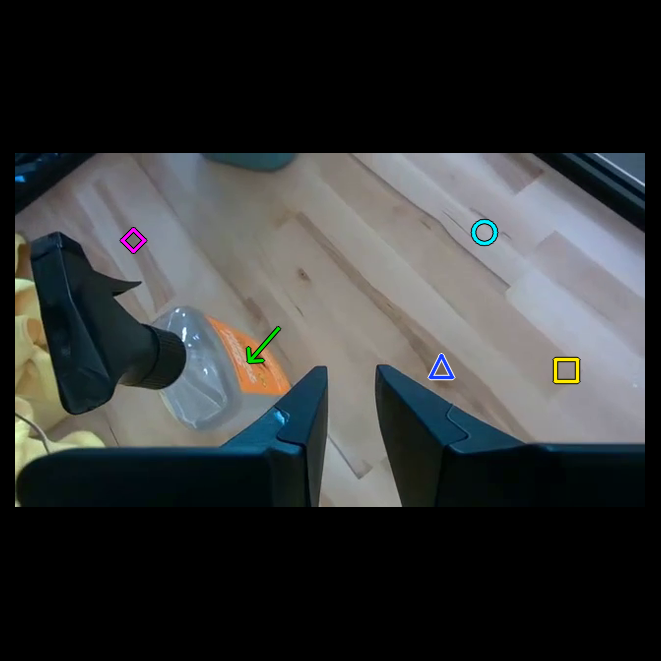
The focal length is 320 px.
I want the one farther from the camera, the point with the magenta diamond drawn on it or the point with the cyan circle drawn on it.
The point with the magenta diamond drawn on it.
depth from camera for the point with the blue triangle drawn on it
Approx. 308 mm.
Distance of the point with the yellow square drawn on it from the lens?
Approx. 287 mm.
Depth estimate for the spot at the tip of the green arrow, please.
Approx. 244 mm.
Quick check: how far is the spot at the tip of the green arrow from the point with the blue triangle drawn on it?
Approx. 182 mm.
